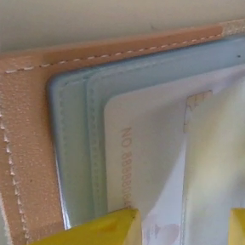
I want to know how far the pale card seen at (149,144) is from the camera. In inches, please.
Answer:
3.5in
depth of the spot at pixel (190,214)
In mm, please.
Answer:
113mm
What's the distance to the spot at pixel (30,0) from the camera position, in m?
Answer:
0.065m
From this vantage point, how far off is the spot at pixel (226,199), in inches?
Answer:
4.7in
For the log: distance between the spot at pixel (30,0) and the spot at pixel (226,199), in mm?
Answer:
94mm
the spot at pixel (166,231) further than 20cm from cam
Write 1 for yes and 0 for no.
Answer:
0
